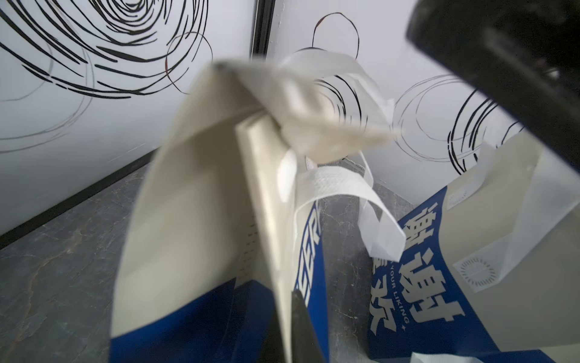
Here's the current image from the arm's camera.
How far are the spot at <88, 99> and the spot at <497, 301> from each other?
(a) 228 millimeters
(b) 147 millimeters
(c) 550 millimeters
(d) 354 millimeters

(c)

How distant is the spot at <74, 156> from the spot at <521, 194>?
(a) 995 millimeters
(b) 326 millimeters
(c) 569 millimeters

(c)

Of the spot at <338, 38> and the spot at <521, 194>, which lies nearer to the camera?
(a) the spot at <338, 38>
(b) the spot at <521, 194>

(b)

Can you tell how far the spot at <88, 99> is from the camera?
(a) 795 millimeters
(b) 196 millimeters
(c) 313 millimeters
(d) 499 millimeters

(c)

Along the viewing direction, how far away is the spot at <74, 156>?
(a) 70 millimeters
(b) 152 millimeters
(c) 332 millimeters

(c)

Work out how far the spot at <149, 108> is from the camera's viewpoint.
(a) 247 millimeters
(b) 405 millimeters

(b)

